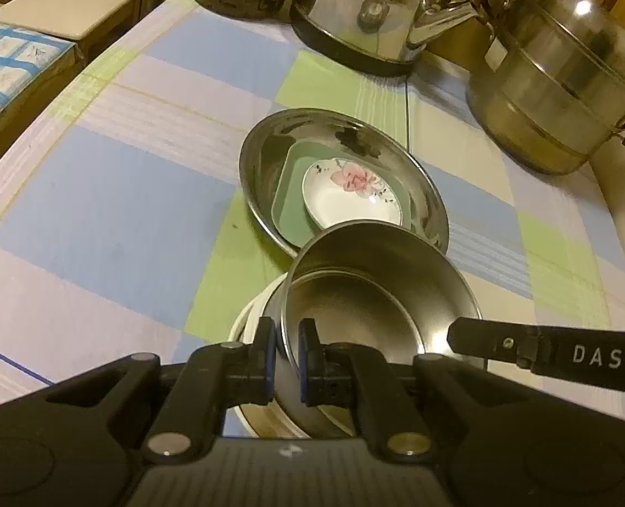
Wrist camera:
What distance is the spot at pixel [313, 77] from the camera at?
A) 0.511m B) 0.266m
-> A
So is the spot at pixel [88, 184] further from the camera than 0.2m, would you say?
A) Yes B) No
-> A
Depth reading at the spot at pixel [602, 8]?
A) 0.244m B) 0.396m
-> B
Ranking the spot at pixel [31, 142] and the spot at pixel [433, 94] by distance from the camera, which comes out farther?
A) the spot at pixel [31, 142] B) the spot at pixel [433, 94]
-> B
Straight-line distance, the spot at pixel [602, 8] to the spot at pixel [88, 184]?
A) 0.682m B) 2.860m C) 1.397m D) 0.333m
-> A
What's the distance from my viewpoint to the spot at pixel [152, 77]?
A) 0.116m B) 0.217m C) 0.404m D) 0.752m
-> C
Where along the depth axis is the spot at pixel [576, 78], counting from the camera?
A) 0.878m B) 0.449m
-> B
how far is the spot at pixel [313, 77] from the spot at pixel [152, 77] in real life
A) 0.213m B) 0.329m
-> A
